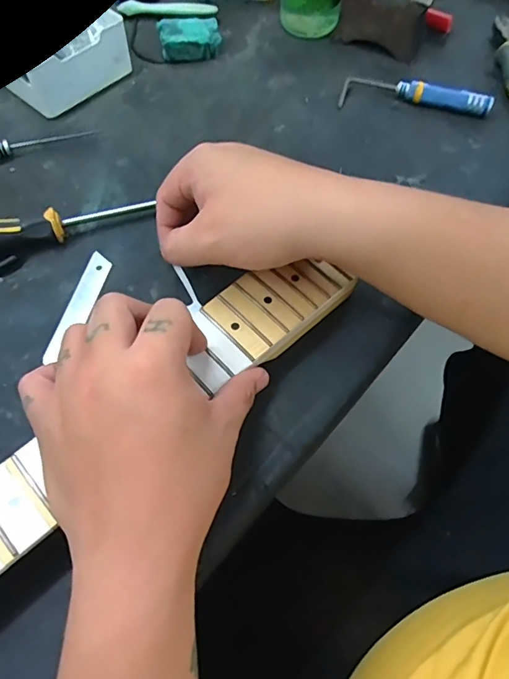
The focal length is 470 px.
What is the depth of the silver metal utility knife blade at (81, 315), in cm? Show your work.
Endpoints: (101, 254), (48, 364)
True size ≈ 9.2 cm
Apparent size = √((101 - 48)² + (364 - 254)²) = 122 px
Distance from the camera = focal length × true size / apparent size = 470 × 9.2 / 122 = 35.4 cm
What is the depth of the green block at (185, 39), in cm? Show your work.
Endpoints: (159, 39), (222, 39)
True size ≈ 6.5 cm
Apparent size = 222 - 159 = 63 px
Distance from the camera = focal length × true size / apparent size = 470 × 6.5 / 63 = 48.5 cm
